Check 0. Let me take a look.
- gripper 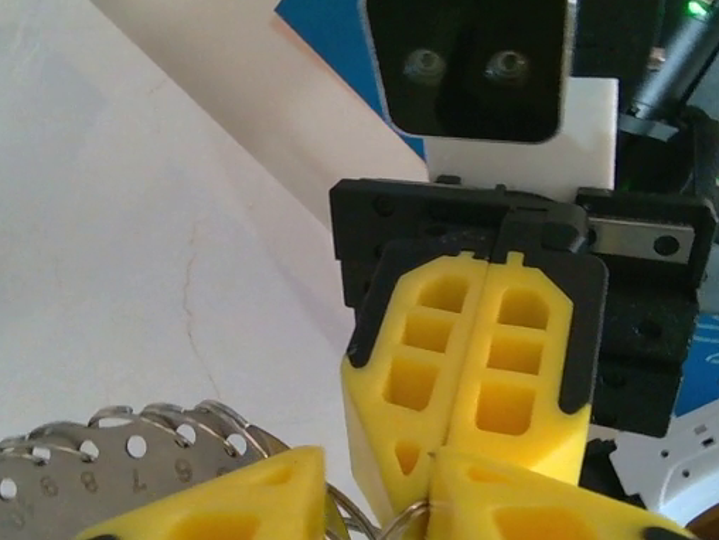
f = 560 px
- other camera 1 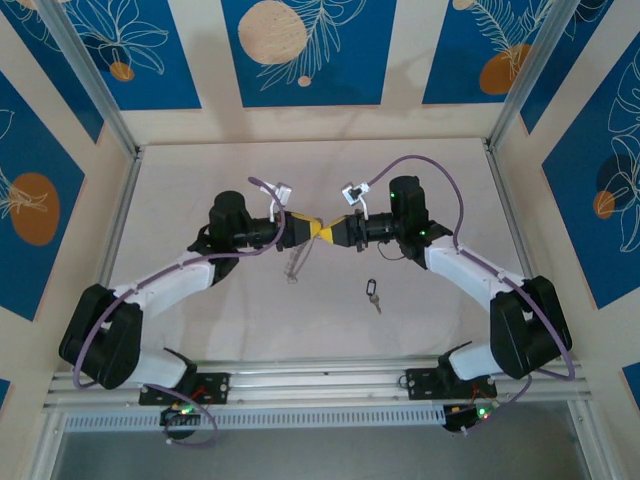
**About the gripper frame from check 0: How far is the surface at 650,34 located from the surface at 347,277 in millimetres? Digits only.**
101

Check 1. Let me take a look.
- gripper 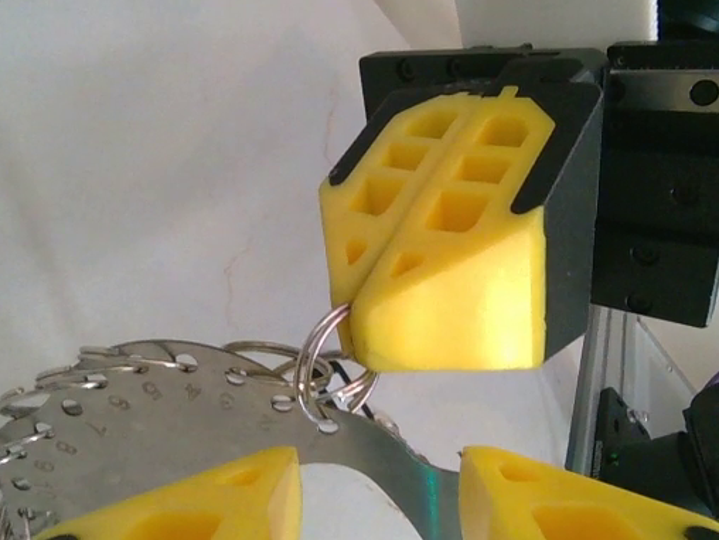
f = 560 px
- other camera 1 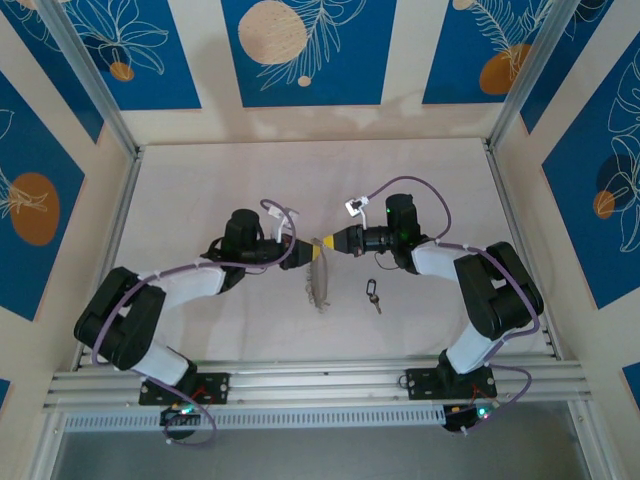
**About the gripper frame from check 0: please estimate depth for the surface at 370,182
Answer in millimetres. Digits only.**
163

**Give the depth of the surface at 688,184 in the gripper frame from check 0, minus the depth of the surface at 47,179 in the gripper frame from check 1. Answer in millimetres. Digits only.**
-34

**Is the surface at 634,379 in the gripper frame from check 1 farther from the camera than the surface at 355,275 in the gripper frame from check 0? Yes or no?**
Yes

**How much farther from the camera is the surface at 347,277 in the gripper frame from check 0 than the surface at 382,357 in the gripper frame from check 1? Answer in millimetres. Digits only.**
74

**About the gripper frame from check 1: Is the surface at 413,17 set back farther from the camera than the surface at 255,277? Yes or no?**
Yes

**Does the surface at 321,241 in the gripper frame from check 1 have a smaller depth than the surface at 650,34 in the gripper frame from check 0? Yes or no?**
No

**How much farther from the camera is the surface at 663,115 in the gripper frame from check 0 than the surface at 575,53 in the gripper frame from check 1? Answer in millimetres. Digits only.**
59

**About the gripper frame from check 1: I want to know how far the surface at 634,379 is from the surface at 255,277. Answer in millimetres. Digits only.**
464

